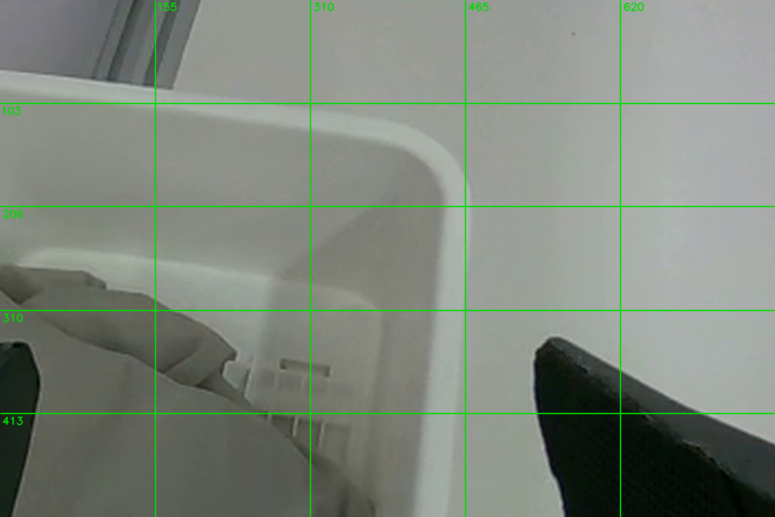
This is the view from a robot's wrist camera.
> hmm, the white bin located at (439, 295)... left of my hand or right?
right
